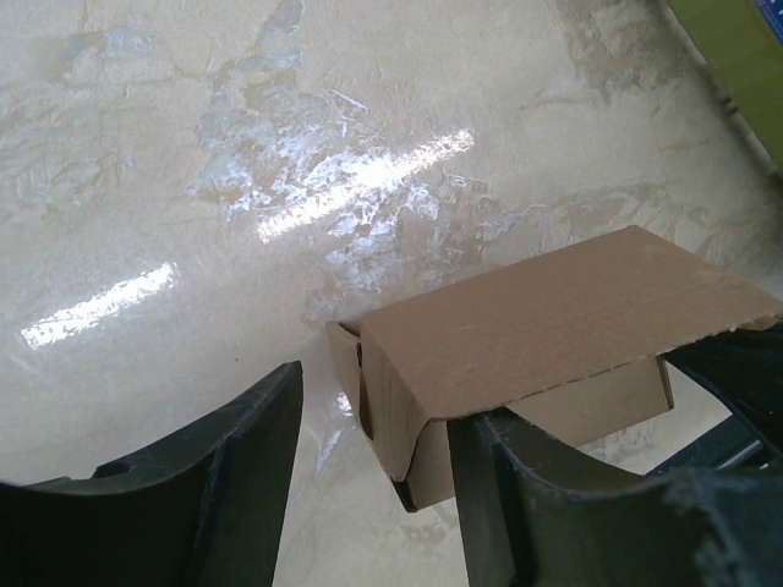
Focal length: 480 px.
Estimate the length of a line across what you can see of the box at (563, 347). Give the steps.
Real size ≈ 7.1 cm
Edge pixels: (528, 260), (599, 437)
Apparent size = √((599 - 528)² + (437 - 260)²) = 191 px
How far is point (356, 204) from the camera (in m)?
0.252
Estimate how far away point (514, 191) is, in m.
0.271
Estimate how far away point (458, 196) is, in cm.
26.4
